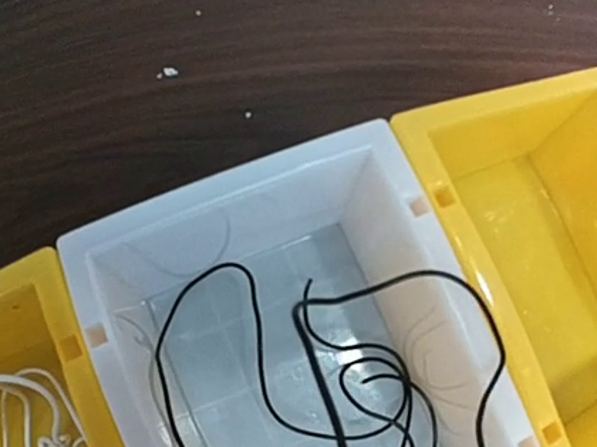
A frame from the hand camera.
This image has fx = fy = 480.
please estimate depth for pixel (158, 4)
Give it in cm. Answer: ~27.7 centimetres
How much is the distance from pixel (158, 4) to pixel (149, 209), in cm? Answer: ~19.1 centimetres
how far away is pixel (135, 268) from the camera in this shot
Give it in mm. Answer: ~171 millimetres
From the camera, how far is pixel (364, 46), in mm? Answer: ~274 millimetres
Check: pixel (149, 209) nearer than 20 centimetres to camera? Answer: yes
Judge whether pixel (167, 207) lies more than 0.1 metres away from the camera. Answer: yes
